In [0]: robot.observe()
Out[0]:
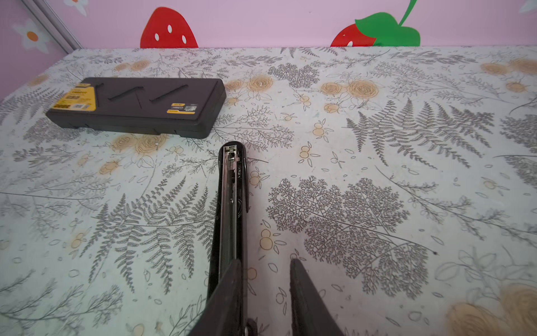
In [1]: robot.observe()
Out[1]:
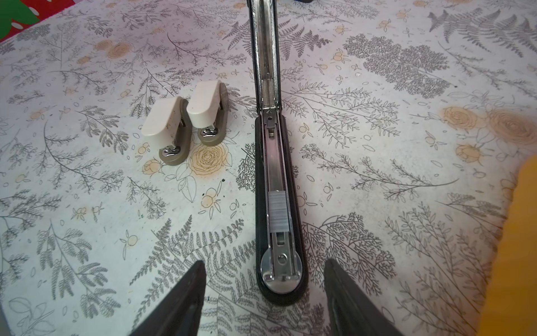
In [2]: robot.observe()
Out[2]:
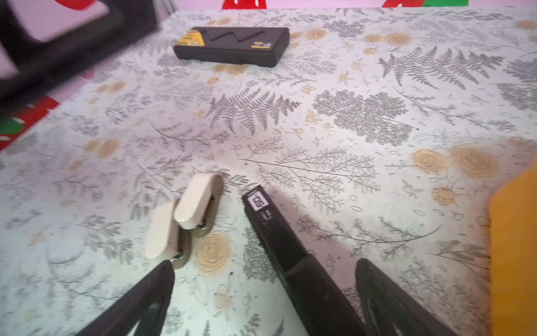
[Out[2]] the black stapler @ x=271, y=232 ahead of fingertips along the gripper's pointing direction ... 5 cm
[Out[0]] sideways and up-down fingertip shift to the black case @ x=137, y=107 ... Left: 17 cm, up: 4 cm
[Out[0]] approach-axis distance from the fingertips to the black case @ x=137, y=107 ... 20 cm
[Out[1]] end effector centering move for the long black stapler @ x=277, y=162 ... Right: 1 cm, up: 2 cm
